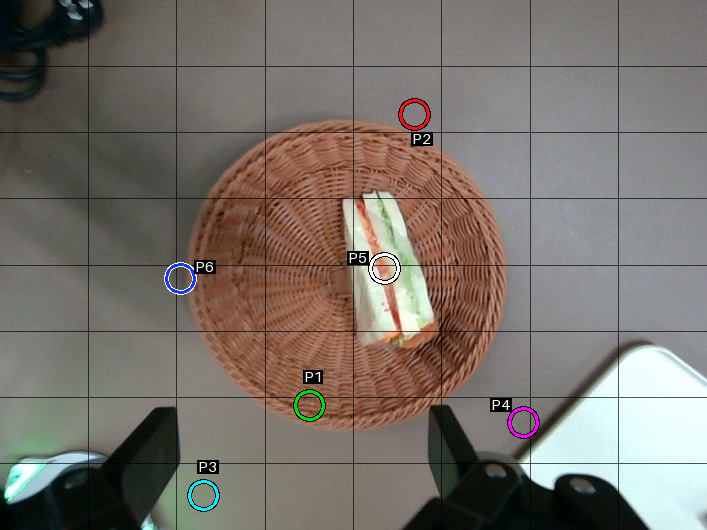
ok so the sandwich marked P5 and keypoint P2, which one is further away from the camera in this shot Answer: Keypoint P2 is more distant.
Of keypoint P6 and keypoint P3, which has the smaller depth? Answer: Should be keypoint P6.
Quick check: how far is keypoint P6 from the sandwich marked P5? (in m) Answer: roughly 0.235 metres
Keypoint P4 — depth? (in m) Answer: Roughly 0.480 metres from the viewpoint.
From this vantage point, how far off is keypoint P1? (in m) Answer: It's roughly 0.432 metres from the lens.
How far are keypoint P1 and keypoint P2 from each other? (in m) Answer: Just about 0.303 metres.
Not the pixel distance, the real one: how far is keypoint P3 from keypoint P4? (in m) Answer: Approximately 0.391 metres.
